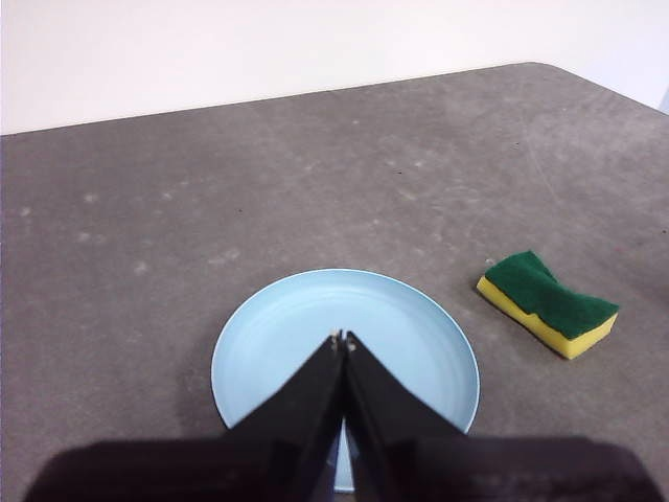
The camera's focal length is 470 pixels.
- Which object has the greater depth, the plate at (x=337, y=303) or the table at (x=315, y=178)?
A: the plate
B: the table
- B
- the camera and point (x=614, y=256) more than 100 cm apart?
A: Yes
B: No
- B
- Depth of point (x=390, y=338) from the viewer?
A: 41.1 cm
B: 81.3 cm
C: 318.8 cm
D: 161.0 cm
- A
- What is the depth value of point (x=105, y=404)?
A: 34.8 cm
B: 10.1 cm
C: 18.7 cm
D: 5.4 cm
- A
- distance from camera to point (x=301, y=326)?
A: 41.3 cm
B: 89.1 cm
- A
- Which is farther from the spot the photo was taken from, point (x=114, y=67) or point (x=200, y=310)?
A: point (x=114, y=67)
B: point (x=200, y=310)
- A
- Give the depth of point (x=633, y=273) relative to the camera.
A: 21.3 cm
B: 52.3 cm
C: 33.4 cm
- B
